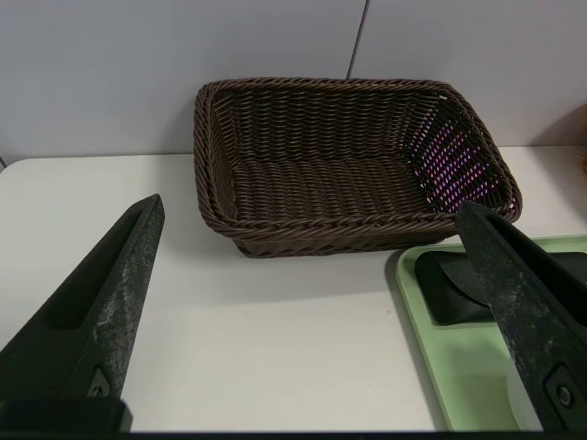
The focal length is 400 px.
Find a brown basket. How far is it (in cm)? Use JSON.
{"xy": [342, 162], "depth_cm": 49.7}
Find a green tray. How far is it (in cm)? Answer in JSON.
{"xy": [465, 349], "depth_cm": 37.0}
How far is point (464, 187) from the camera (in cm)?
41.9
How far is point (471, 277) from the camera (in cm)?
37.8
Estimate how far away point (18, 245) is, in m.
0.40
